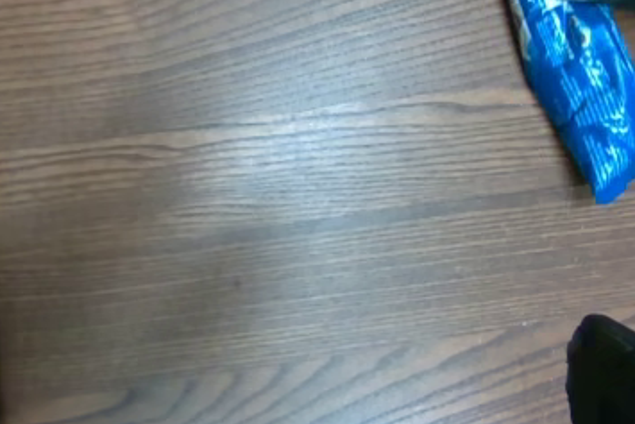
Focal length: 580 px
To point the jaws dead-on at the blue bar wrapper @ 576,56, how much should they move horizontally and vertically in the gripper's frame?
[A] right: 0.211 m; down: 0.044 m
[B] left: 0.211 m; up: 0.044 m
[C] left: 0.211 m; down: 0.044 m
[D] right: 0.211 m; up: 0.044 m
[A]

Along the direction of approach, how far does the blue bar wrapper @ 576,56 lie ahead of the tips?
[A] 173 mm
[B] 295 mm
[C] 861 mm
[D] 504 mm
[B]

